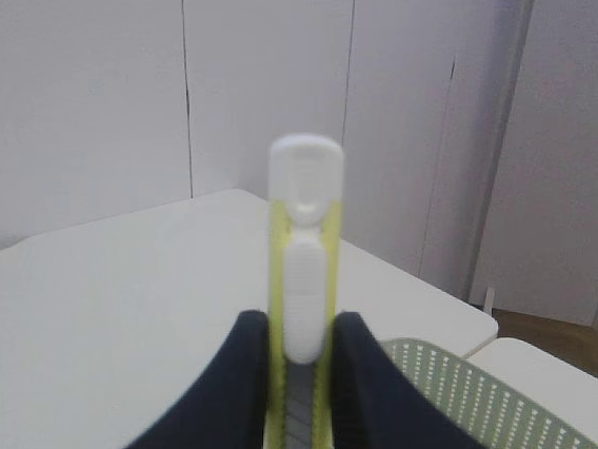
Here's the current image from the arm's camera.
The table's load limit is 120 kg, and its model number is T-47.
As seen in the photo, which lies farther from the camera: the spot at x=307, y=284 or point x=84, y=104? point x=84, y=104
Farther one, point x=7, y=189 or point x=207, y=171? point x=207, y=171
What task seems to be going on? A gripper seems to be holding up a slim object above a table.
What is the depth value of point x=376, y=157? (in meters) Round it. 1.32 m
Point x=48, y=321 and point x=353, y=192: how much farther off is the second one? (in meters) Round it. 0.69 m
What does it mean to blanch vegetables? Boil briefly, then chill in ice water.
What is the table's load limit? The table's load limit is 120 kg.
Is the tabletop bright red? No, it's white.
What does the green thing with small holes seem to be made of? Plastic, it seems.
